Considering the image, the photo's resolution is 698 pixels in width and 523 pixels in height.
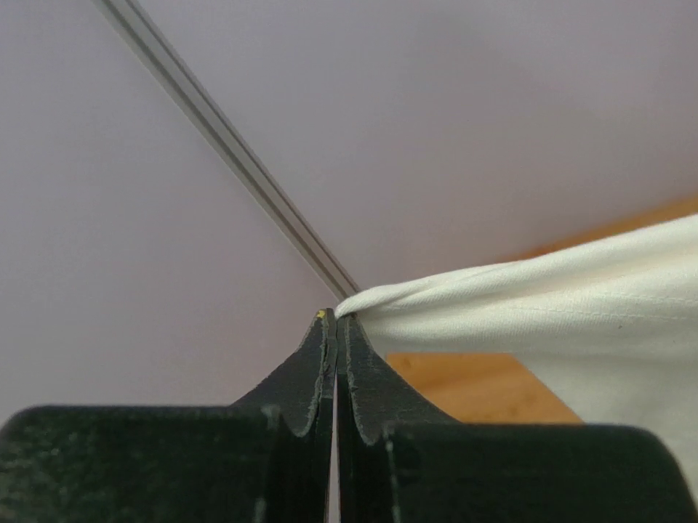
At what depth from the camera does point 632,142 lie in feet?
2.054

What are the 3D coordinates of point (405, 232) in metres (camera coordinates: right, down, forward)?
(0.088, -0.046, 0.748)

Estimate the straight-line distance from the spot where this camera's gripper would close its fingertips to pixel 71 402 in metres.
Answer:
0.290

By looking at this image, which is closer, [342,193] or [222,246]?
[222,246]

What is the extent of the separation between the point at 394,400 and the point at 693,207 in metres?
0.731

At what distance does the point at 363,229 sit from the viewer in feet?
2.458

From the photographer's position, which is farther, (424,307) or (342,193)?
(342,193)

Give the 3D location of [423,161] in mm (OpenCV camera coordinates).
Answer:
(103, -139, 660)

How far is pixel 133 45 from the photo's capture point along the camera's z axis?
532mm

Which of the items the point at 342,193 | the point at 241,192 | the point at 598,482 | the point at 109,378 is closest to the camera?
the point at 598,482

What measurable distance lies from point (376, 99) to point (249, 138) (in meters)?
0.180

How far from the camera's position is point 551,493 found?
1.18 inches

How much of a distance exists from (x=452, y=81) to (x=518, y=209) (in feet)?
0.754

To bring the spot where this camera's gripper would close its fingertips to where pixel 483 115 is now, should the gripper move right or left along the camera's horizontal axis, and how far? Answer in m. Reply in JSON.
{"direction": "right", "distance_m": 0.176}

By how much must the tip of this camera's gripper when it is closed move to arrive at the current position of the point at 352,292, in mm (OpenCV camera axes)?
(9, 33, 673)

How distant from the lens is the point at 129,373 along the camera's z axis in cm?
39.2

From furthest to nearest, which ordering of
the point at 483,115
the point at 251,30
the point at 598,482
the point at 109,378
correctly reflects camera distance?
the point at 483,115 > the point at 251,30 > the point at 109,378 > the point at 598,482

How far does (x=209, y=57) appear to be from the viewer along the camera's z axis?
0.568 meters

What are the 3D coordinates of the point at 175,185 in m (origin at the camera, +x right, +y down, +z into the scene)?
(-0.198, -0.086, 0.533)

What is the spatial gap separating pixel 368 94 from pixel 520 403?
424 mm

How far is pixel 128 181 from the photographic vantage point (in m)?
0.469

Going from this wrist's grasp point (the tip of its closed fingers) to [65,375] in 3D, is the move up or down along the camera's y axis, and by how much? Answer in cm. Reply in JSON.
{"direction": "down", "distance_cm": 6.4}

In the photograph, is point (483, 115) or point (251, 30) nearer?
point (251, 30)

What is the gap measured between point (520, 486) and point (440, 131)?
635 millimetres

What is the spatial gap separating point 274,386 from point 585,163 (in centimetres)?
67.7

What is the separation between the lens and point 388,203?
71.1 cm

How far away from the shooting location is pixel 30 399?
1.035 ft
